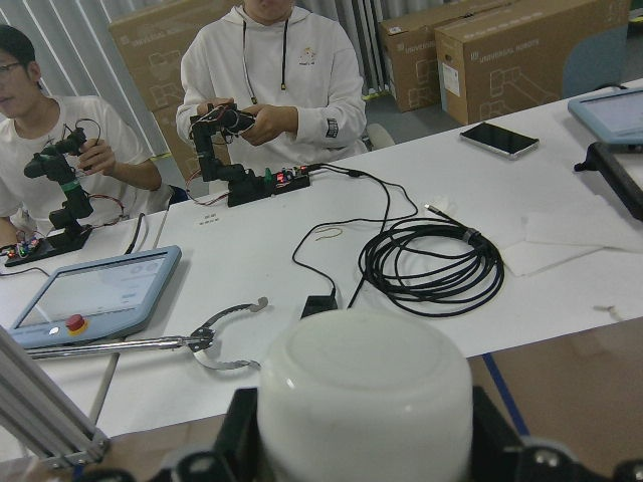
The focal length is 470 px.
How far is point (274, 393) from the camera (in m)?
0.120
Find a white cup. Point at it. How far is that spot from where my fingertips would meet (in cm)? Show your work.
Where the fingertips would meet: pixel (357, 409), depth ≈ 16.0 cm
White cup: pixel (364, 387), depth ≈ 11.2 cm
Forward = object depth - fingertip depth = 11.2 - 16.0 = -4.8 cm
Right of the fingertips ≈ -0.2 cm
Down from the fingertips ≈ -2.3 cm
Straight-line distance = √(forward² + right² + down²) = √((-4.8)² + (-0.2)² + (-2.3)²) = 5.3 cm
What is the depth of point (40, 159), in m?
1.021
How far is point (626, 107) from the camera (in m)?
0.931
